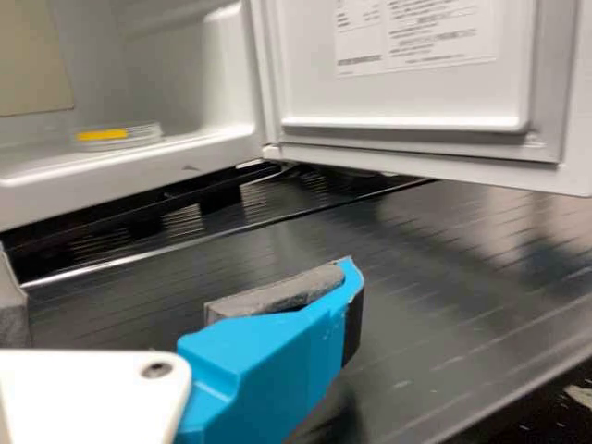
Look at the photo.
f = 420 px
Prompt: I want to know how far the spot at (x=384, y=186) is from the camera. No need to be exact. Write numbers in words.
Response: eighteen inches

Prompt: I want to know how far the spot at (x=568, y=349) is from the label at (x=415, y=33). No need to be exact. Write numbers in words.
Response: ten inches

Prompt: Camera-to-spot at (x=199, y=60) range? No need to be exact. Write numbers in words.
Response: twenty-one inches

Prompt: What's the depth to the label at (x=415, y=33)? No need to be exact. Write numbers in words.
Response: thirteen inches

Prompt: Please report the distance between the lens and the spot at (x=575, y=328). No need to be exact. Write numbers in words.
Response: eight inches

